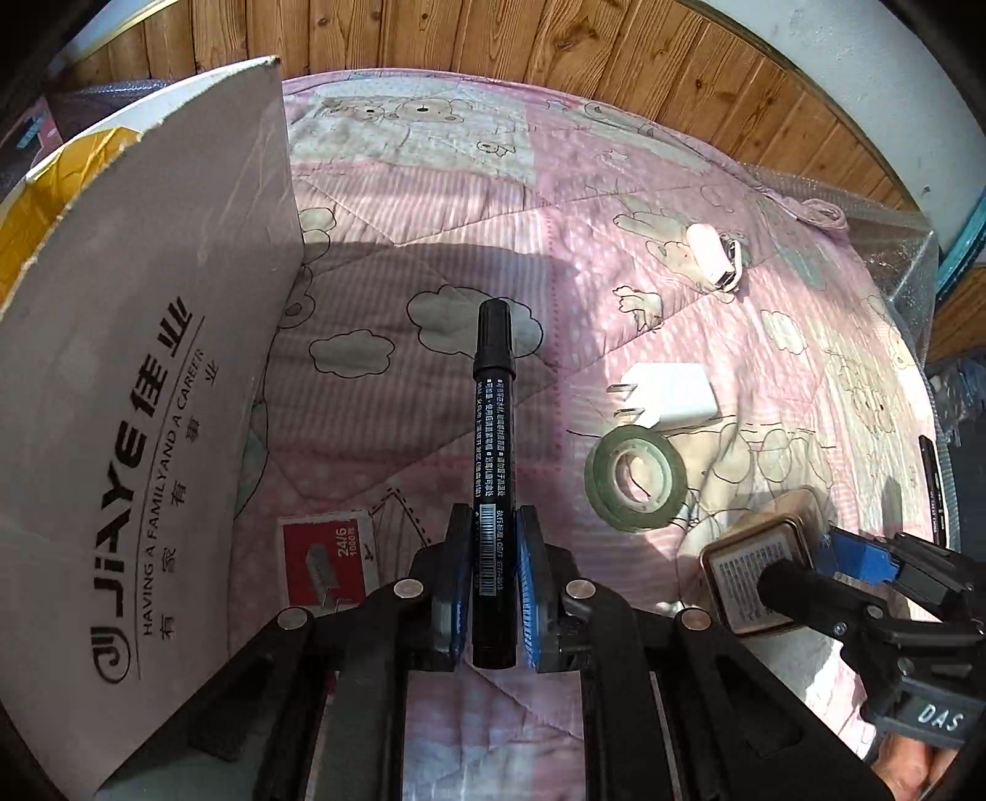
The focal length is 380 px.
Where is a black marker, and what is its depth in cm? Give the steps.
Location: (494, 557)
Edge pixels: (474, 483), (513, 483)
Span in pixels = 513 − 474 = 39 px
Real span ≈ 1.2 cm
Distance from the camera = focal length × real span ÷ span in pixels = 380 × 1.2 ÷ 39 = 11.7 cm
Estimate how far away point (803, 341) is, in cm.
25.0
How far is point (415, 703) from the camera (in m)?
0.111
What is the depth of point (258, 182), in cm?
10.6
